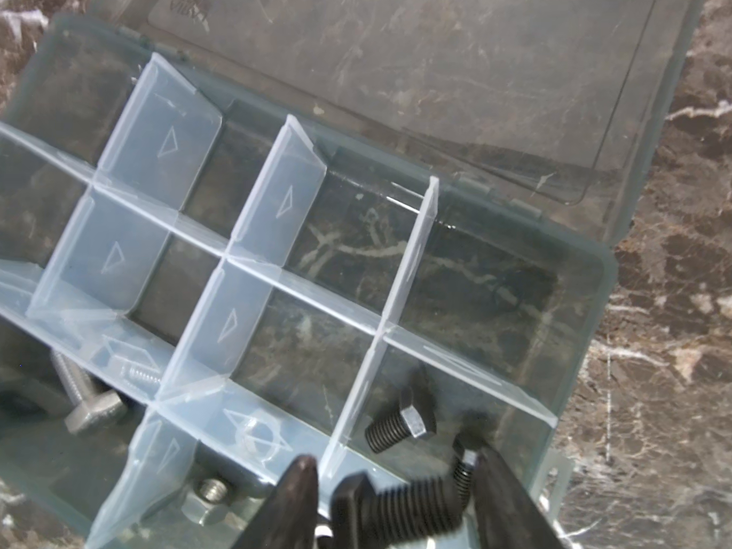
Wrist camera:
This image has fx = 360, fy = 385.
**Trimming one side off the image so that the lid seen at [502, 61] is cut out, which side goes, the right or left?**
right

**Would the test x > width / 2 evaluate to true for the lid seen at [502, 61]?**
yes

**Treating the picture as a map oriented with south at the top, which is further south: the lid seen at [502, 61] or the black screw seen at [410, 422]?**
the lid

